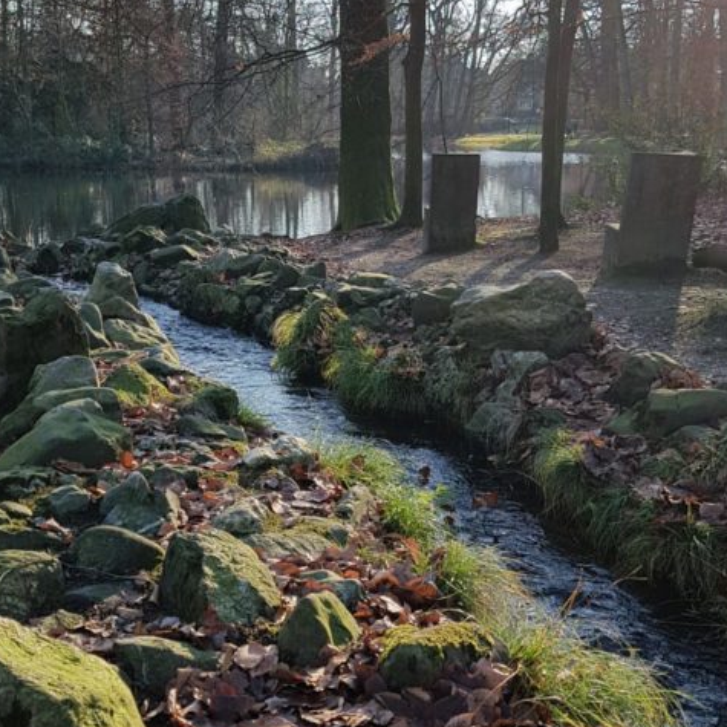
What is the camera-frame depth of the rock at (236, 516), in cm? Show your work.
Edge pixels: (211, 520), (268, 519)
Real size across the view ≈ 29.0 cm
Apparent size = √((268 - 211)² + (520 - 519)²) = 57 px
Focal length ≈ 950 px
Distance = focal length · real size / apparent size = 950 · 29.0 / 57 = 483.3 cm
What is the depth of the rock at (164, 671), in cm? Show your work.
Edge pixels: (111, 648), (216, 667)
Real size across the view ≈ 39.9 cm
Apparent size = √((216 - 111)² + (667 - 648)²) = 107 px
Distance = focal length · real size / apparent size = 950 · 39.9 / 107 = 354.3 cm
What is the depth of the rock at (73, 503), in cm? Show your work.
Edge pixels: (44, 505), (96, 505)
Real size across the view ≈ 27.5 cm
Apparent size = 96 - 44 = 52 px
Distance = focal length · real size / apparent size = 950 · 27.5 / 52 = 502.4 cm
